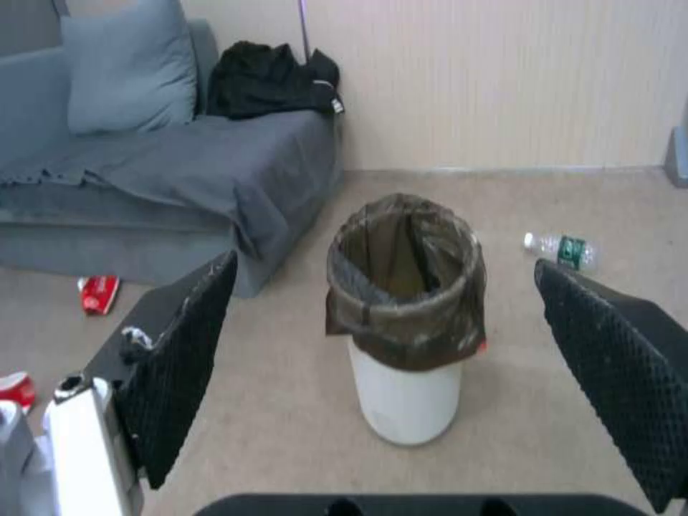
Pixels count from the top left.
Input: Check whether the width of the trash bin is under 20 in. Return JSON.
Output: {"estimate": true}
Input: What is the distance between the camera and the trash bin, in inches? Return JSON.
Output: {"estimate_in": 28.3}
